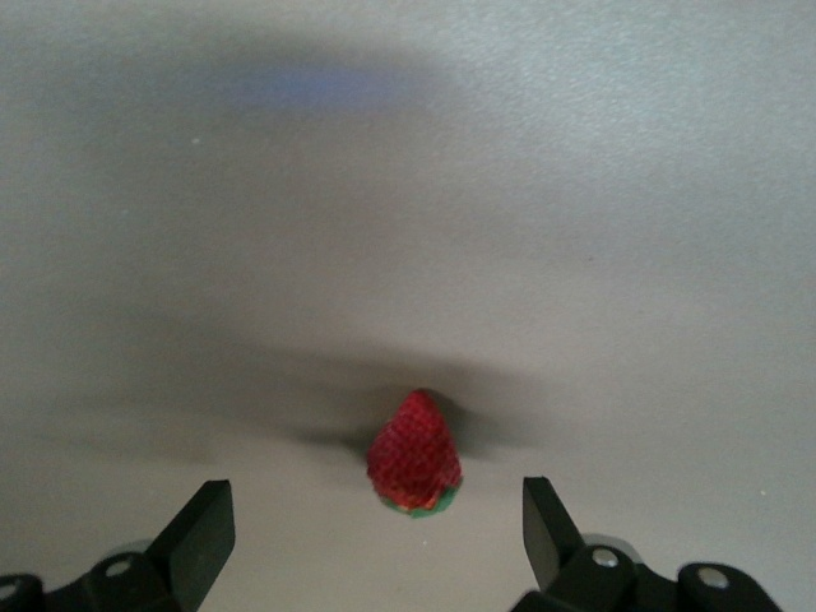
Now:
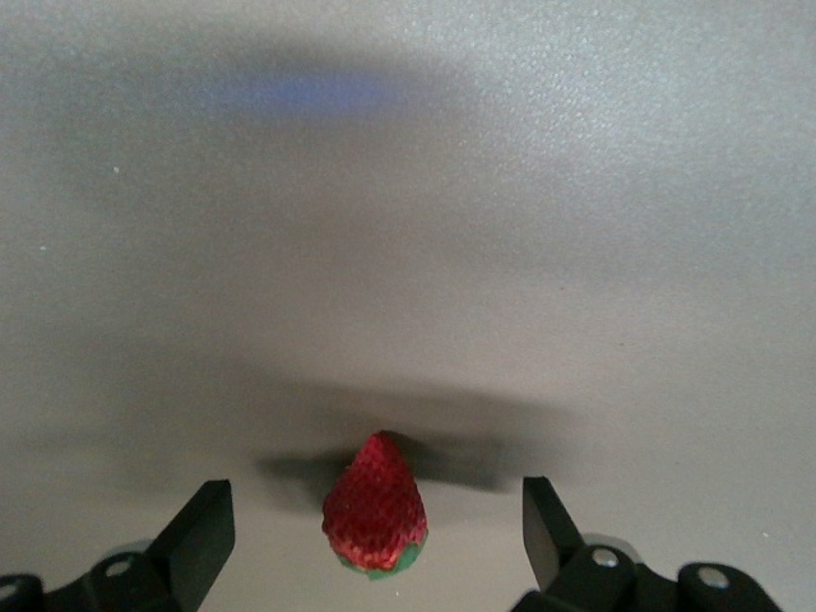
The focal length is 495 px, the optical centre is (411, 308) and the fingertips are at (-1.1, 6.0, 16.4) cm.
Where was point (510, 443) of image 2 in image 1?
[518, 416]
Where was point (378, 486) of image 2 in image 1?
[420, 435]
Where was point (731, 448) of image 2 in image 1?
[727, 425]
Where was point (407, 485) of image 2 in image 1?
[445, 435]
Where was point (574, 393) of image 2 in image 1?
[581, 370]
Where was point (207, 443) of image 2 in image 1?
[243, 411]
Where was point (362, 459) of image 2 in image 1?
[404, 412]
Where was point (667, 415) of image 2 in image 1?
[667, 392]
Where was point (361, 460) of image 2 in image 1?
[403, 413]
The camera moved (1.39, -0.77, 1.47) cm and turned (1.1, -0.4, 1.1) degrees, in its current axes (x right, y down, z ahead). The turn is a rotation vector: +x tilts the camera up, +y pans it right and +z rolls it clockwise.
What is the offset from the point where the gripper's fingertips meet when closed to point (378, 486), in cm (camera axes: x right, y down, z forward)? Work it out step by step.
Match in image 1: (420, 435)
Lens distortion: small
Corrected for the turn = (420, 435) rotated by (-1.1, 0.4, -1.1) degrees = (426, 445)
Disparity in x = 426 - 378 = 48 px
Pixels from centre = 426 - 411 = 15 px
Depth = (focal length * move right - pixels from centre * move ahead) / disparity = (495 * 1.39 - 15 * 1.47) / 48 = (688.05 - 22.05) / 48 = 666 / 48 = 13.9 cm
Right of the camera = (x - centre x) * depth / focal length = (378 - 411) * 13.9 / 495 = -0.9 cm
Down from the camera = (y - centre y) * depth / focal length = (486 - 308) * 13.9 / 495 = 5.0 cm
Offset = (right, down, depth) - fingertips = (-0.9, 5.0, 13.9) - (-1.1, 6.0, 16.4) = (0.2, -1.0, -2.5) cm
Between the fingers? maybe
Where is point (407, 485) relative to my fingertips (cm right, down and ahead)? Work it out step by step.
Match in image 1: (445, 435)
Lens distortion: small
Corrected for the turn = (445, 435) rotated by (-1.1, 0.4, -1.1) degrees = (451, 445)
Disparity in x = 451 - 407 = 44 px
Pixels from centre = 451 - 411 = 40 px
Depth = (focal length * move right - pixels from centre * move ahead) / disparity = (495 * 1.39 - 40 * 1.47) / 44 = (688.05 - 58.8) / 44 = 629.25 / 44 = 14.3 cm
Right of the camera = (x - centre x) * depth / focal length = (407 - 411) * 14.3 / 495 = -0.1 cm
Down from the camera = (y - centre y) * depth / focal length = (485 - 308) * 14.3 / 495 = 5.1 cm
Offset = (right, down, depth) - fingertips = (-0.1, 5.1, 14.3) - (-1.1, 6.0, 16.4) = (1.0, -0.9, -2.1) cm
Between the fingers? maybe
